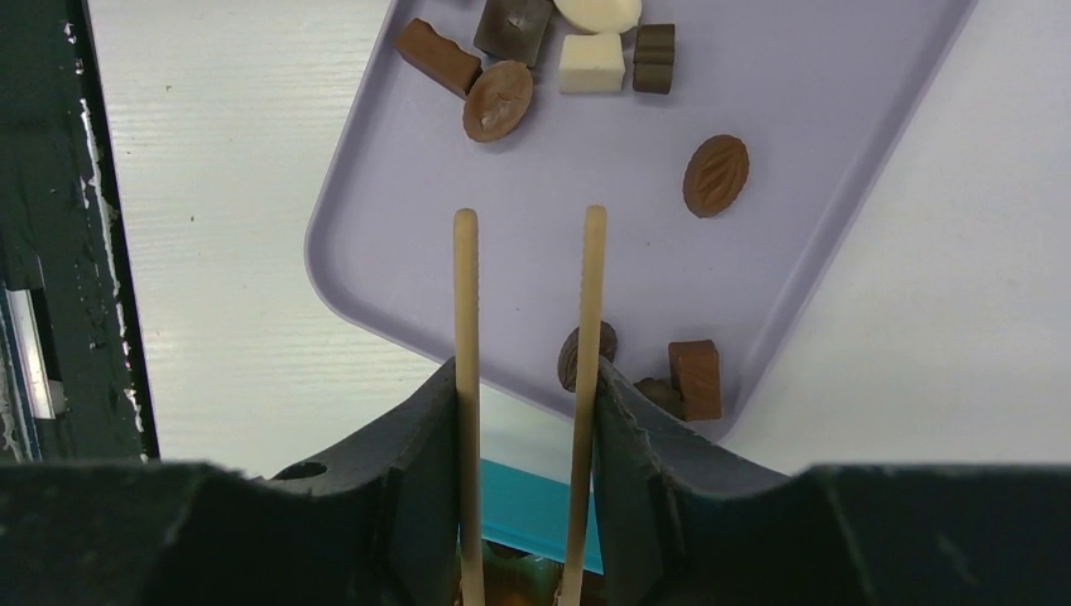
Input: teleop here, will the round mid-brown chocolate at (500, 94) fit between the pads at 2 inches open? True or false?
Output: True.
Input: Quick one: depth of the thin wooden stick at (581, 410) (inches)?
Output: The camera sees the thin wooden stick at (581, 410) at a depth of 4.9 inches.
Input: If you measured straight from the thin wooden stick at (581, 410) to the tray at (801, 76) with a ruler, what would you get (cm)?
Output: The distance separating the thin wooden stick at (581, 410) and the tray at (801, 76) is roughly 19.6 centimetres.
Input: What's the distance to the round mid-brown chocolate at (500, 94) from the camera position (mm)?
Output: The camera is separated from the round mid-brown chocolate at (500, 94) by 227 millimetres.
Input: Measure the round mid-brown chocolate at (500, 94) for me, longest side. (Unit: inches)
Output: Measured end to end, the round mid-brown chocolate at (500, 94) is approximately 1.4 inches.
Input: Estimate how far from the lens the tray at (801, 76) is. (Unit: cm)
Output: The depth of the tray at (801, 76) is 23.5 centimetres.
